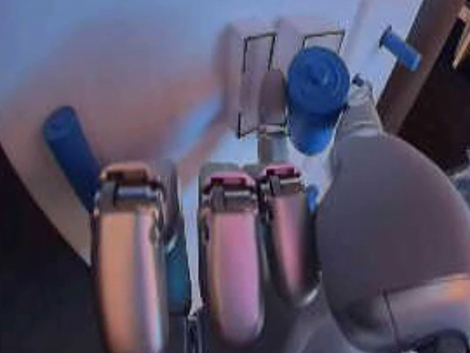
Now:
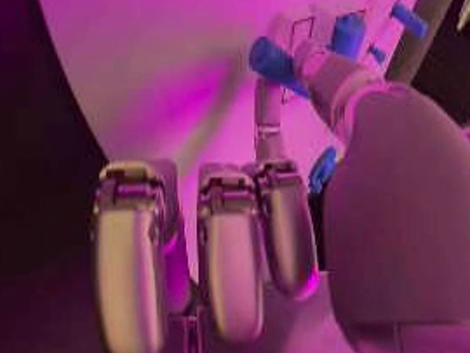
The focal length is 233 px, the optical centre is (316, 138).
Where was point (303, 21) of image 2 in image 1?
[264, 37]
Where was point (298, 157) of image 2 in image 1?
hidden
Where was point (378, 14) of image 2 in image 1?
[365, 41]
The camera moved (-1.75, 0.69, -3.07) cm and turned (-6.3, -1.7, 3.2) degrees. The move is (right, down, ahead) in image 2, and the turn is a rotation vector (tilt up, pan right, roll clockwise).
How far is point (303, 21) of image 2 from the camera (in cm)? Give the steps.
Match in image 1: (264, 37)
Lens distortion: too large to triangulate
Depth by eye ≈ 13.8 cm
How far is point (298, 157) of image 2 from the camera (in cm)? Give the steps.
Match in image 1: hidden, so can't triangulate
Depth by eye ≈ 28.8 cm
